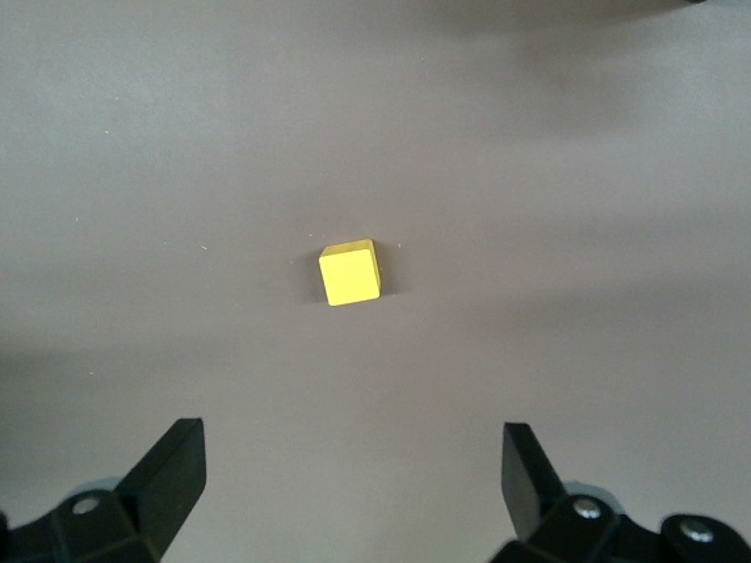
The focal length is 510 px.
Operator: 0.6 m forward along the gripper axis — would that still leave it short of the yellow block?
a: Yes
b: No
Robot: b
Operator: If the gripper were to line up with the yellow block, would it shift left or right?
a: right
b: left
Robot: b
Operator: vertical offset of the yellow block from the tool axis in the gripper's frame? Measure in meters.
Robot: up by 0.001 m
